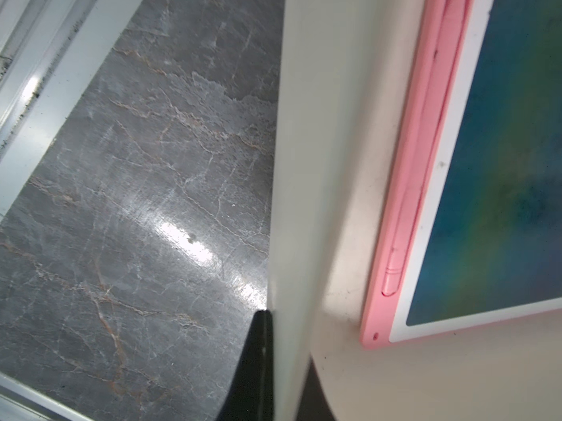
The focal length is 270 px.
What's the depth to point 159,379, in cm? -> 19 cm, roughly.
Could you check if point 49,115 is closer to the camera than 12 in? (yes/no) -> yes
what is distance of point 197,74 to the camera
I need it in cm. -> Somewhere near 16 cm.
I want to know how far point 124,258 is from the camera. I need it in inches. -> Roughly 7 in from the viewpoint.
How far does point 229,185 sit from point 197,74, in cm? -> Best guess: 7 cm.
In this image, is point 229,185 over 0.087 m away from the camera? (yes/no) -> yes
